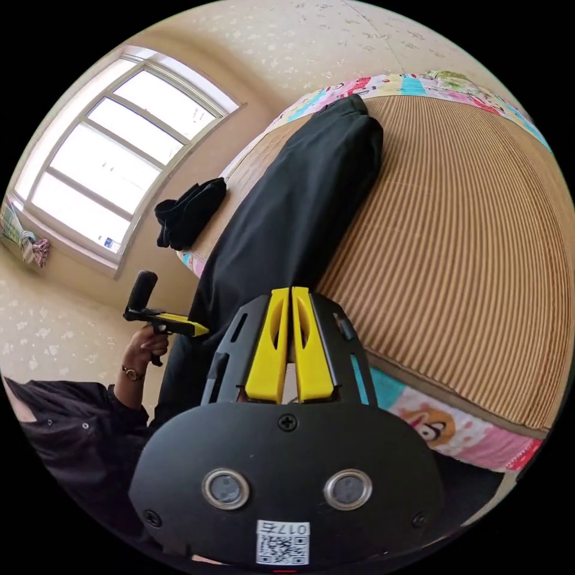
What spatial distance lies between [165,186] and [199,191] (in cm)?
72.2

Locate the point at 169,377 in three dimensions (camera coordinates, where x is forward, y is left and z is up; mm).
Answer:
(309, 281, -193)

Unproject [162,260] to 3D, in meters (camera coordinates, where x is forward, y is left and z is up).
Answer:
(1.004, 0.912, 0.252)

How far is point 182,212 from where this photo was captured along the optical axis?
462 millimetres

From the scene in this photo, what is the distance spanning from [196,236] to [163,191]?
77.3 cm

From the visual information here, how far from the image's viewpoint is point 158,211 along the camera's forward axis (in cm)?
42.9

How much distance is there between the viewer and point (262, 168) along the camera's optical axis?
1.388 ft

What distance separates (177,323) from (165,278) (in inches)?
42.97

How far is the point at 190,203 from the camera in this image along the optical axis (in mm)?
459

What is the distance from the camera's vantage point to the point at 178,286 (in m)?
1.148

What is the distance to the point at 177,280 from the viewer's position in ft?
3.695

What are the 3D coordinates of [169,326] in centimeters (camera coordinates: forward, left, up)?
(26.2, 22.0, -5.7)

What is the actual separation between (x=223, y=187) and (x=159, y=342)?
21.49 inches

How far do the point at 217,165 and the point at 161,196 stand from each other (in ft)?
1.499

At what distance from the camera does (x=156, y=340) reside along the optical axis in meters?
0.282

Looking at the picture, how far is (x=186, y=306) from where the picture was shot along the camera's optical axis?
1.249m

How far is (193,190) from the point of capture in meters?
0.483
